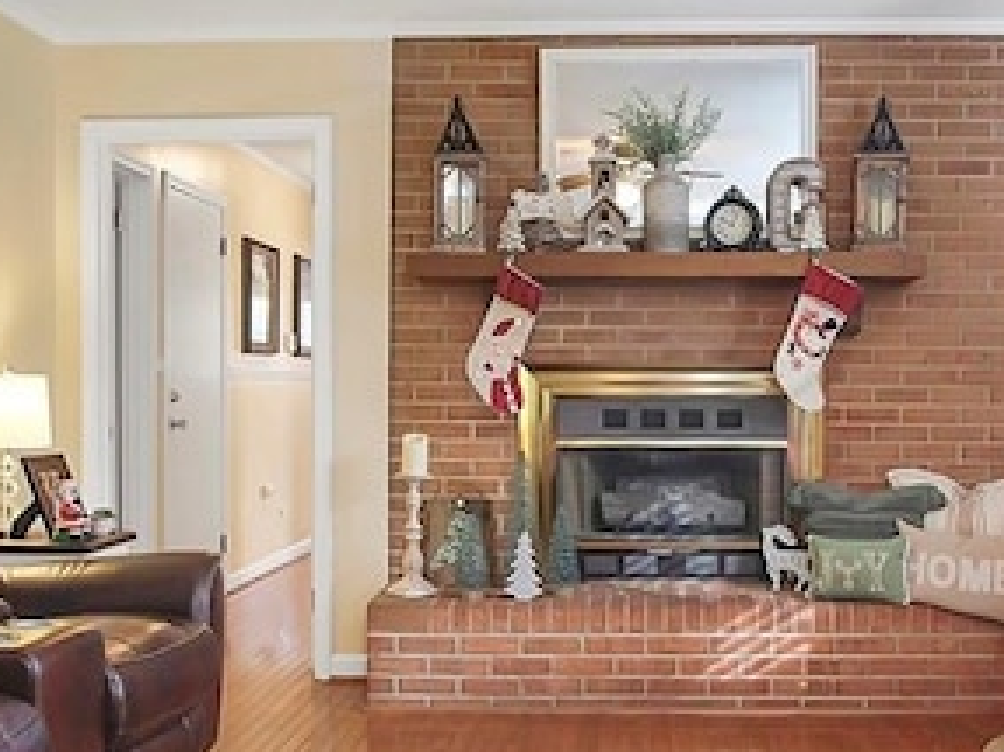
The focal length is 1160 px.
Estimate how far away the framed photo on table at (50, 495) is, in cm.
383.1
